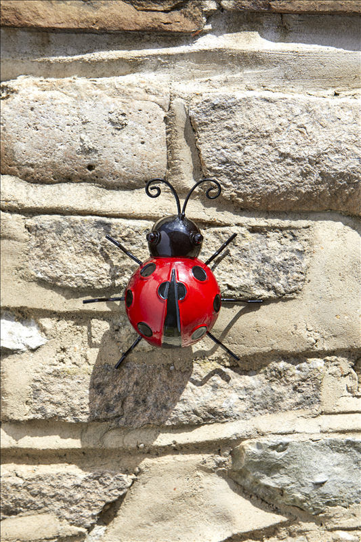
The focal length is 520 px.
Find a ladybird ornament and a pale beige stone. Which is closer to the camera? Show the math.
Ladybird ornament: pixel (173, 282), depth ≈ 56.6 cm
Pale beige stone: pixel (102, 268), depth ≈ 63.4 cm
Compare the depths: 56.6 < 63.4
Answer: ladybird ornament
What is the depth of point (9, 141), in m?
0.632
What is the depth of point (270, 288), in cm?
64.4
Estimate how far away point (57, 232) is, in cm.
63.2
